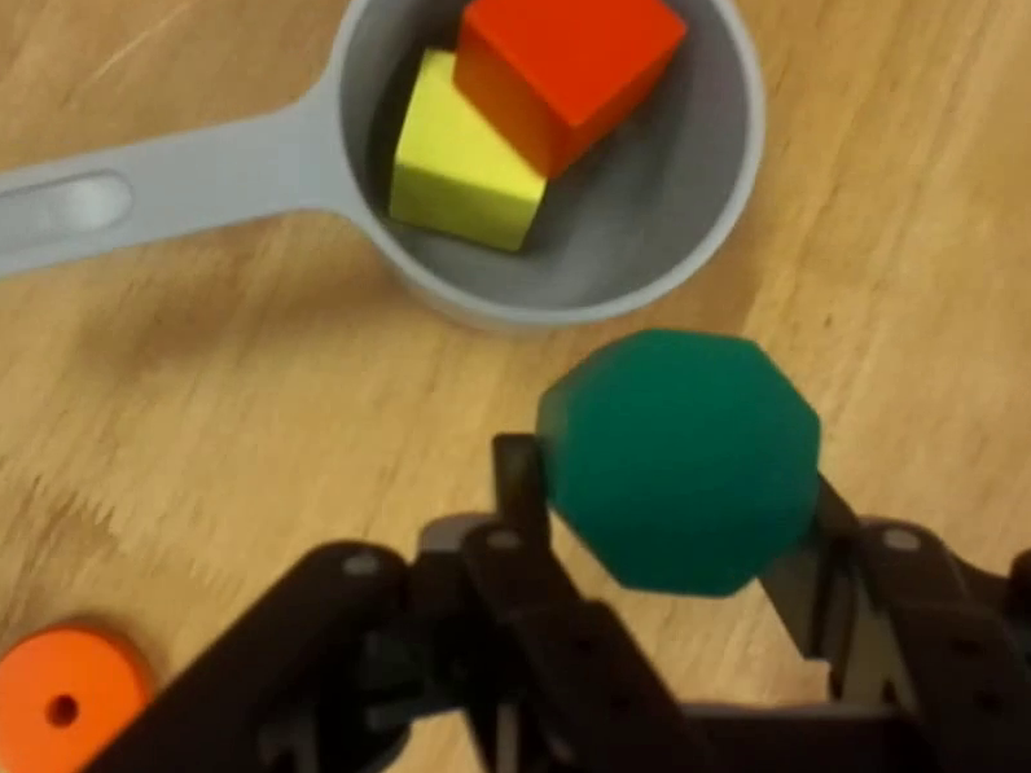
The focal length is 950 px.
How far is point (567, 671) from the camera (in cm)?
9.2
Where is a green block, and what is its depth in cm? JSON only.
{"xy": [680, 466], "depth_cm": 14.1}
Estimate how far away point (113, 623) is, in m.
0.23
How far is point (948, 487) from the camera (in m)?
0.25
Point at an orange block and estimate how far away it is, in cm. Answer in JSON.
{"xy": [573, 39], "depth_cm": 18.5}
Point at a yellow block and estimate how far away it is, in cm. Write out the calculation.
Position in the image: (464, 170)
Edge pixels: (400, 130), (532, 168)
Size in the image = √((532 − 400)² + (168 − 130)²) = 137 px
True size ≈ 3.0 cm
Distance = focal length × true size ÷ size in the image = 950 × 3.0 ÷ 137 = 20.8 cm
